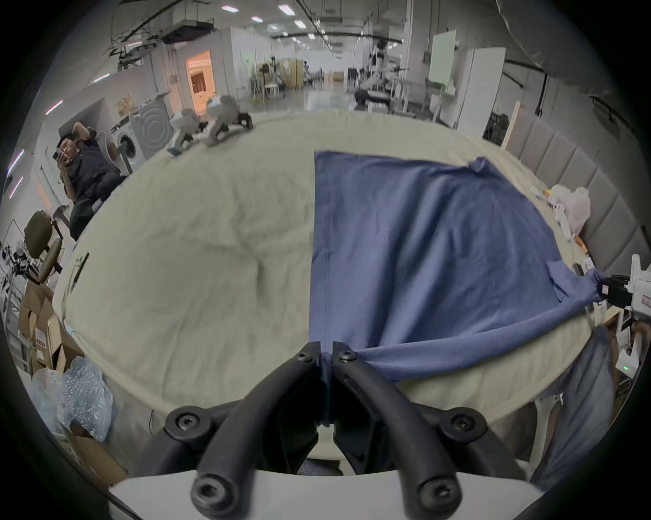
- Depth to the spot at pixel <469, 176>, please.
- Around 0.372 meters.
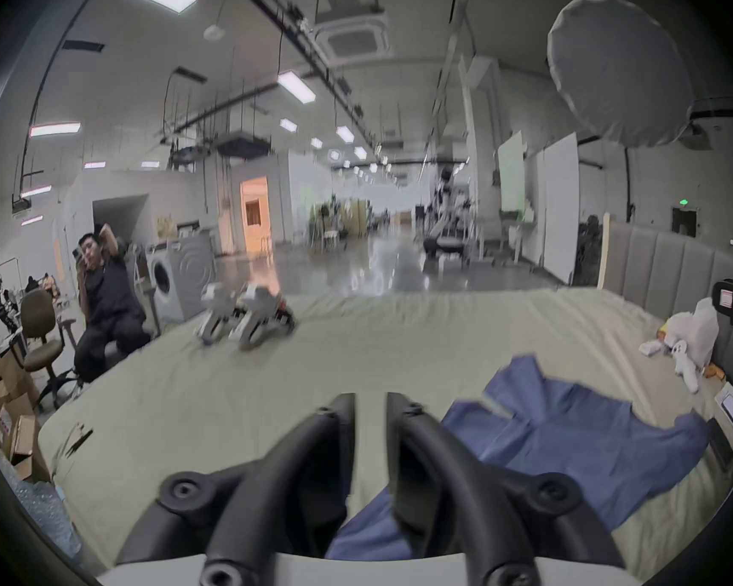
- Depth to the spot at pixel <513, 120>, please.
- Around 4.493 meters.
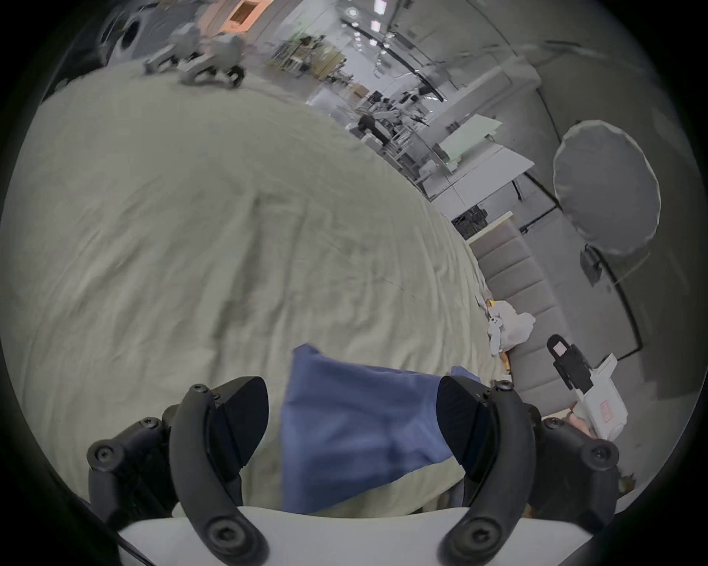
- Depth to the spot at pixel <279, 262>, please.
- Around 0.219 meters.
